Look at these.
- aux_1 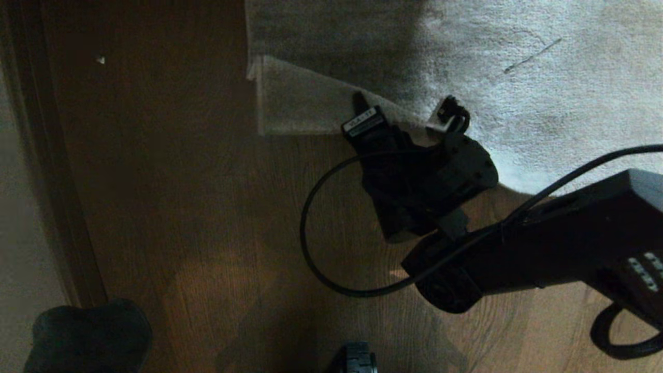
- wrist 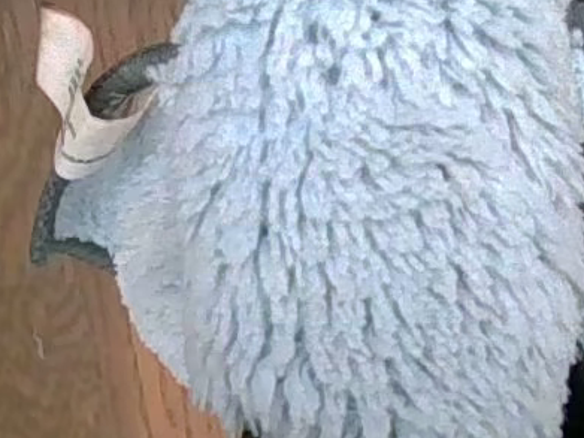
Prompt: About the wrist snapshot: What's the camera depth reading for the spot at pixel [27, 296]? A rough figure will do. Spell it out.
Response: fifty centimetres

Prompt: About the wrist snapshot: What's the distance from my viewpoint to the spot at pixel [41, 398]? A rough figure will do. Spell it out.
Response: fifty-two centimetres

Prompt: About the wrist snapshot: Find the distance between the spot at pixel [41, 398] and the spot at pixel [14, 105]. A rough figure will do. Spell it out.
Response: sixteen centimetres

